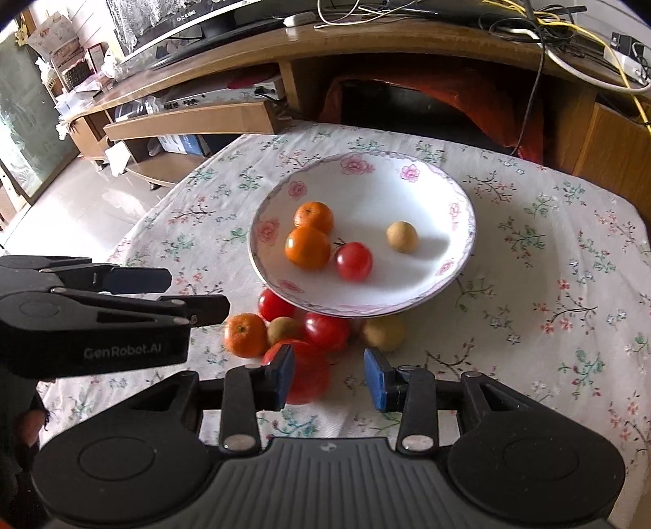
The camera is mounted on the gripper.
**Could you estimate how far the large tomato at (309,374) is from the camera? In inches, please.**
approximately 6.1 inches

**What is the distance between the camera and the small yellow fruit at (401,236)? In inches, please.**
approximately 8.6 inches

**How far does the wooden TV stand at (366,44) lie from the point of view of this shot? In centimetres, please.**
approximately 26.0 centimetres

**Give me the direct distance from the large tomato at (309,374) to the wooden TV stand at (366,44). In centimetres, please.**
approximately 33.6 centimetres

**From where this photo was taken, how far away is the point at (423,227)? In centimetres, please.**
approximately 23.9 centimetres

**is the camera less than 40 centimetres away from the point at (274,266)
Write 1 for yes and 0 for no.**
1

